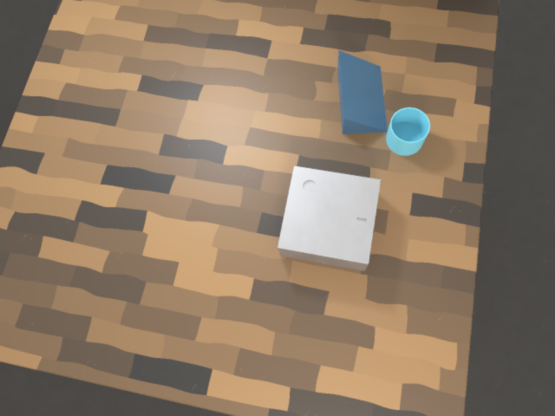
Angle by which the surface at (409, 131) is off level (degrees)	0°
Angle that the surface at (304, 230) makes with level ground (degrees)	0°
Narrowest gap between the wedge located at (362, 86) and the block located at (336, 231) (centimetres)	10.7 cm
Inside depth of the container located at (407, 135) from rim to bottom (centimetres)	5.1 cm
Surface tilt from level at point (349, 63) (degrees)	37°
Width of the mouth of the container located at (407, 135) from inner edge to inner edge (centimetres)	6.7 cm
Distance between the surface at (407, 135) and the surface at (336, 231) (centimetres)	25.6 cm
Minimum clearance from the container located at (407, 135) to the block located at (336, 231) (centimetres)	8.7 cm
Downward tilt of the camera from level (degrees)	72°
